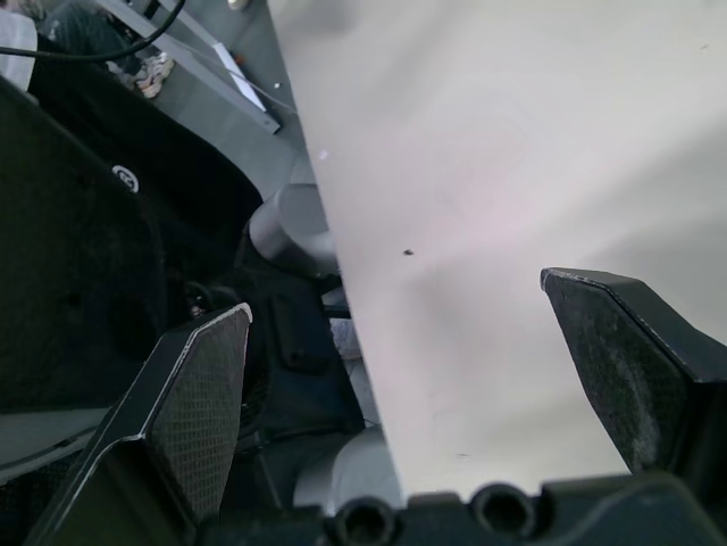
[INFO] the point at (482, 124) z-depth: 7.0 in
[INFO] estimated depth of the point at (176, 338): 3.1 in
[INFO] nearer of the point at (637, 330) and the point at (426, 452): the point at (637, 330)
